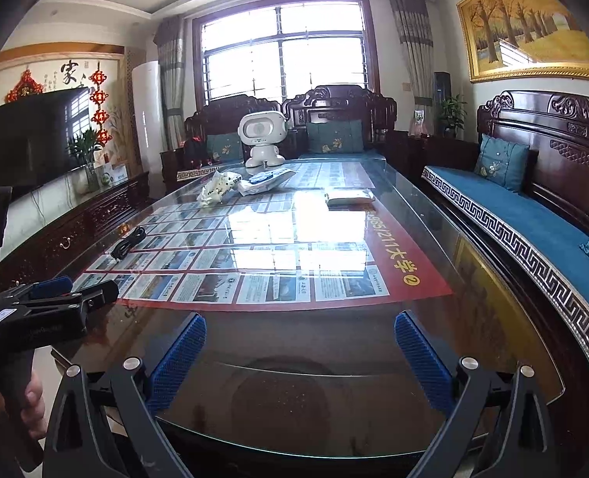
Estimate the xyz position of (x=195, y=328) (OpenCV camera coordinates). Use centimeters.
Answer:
(-4.7, 4.2, 10.1)

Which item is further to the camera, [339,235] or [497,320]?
[339,235]

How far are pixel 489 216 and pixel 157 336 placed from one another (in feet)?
3.624

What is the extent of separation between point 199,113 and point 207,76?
20.72 inches

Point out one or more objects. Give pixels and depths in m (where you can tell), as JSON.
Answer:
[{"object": "flat white packet", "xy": [349, 198], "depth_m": 0.590}, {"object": "flat white-and-blue wrapper", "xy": [266, 179], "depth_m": 0.758}, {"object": "coiled black cable", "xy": [127, 243]}]

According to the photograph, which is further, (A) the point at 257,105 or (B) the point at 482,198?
(A) the point at 257,105

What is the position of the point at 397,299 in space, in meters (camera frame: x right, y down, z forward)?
(0.133, 0.077, 0.280)

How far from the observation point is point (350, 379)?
19.1cm

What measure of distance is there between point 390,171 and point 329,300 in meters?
0.866

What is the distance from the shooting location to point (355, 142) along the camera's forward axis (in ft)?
6.677

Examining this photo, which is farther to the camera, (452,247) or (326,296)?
(452,247)

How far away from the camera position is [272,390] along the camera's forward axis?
18.7 centimetres

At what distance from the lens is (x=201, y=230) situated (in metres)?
0.528

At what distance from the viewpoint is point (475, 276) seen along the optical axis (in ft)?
0.959

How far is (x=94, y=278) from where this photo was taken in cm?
36.7

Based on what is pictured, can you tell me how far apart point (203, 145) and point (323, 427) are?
93.36 inches

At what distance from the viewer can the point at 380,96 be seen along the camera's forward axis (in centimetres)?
188.9

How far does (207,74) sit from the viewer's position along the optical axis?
2165 mm
